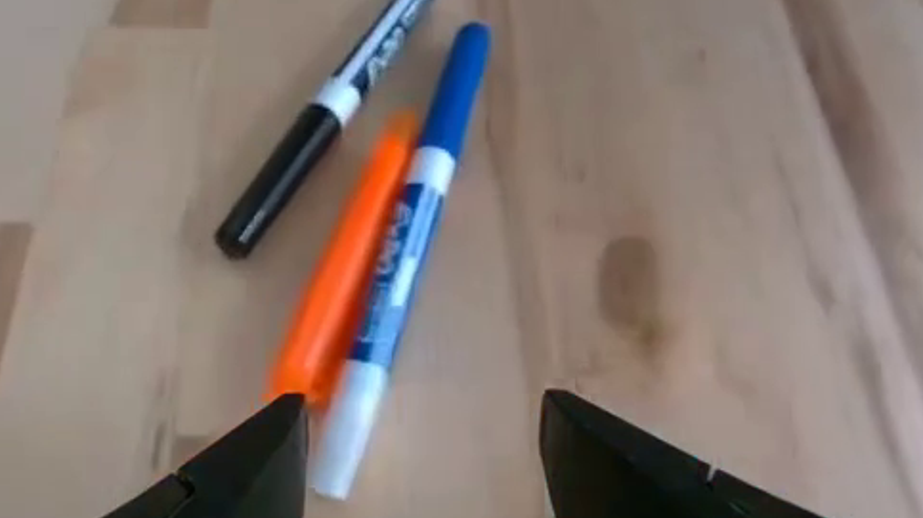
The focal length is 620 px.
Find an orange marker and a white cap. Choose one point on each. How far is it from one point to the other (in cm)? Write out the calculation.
Orange marker: at (316, 341), depth ≈ 14.2 cm
White cap: at (364, 383), depth ≈ 13.8 cm
Offset across the image ≈ 1.4 cm
Depth offset = 14.2 - 13.8 = 0.4 cm
Total distance = √(offset across the image² + depth offset²) = √(1.4² + 0.4²) = 1.5 cm
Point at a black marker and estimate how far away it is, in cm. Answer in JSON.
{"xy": [325, 117], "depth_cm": 16.5}
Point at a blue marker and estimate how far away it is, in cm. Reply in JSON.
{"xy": [430, 172], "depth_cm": 15.8}
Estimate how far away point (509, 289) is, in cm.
15.7
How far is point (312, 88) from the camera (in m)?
0.182
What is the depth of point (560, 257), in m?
0.160
